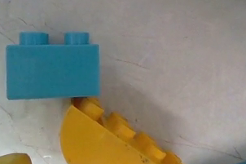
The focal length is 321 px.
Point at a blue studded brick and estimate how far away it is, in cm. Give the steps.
Position in the image: (53, 70)
Opposite edges: (6, 66), (99, 66)
Span in pixels = 99 - 6 = 93 px
Actual span ~ 3.2 cm
Distance from the camera = focal length * actual span / span in pixels = 321 * 3.2 / 93 = 11.0 cm
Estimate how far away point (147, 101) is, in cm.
15.5
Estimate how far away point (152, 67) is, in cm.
15.5
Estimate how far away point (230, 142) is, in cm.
16.8
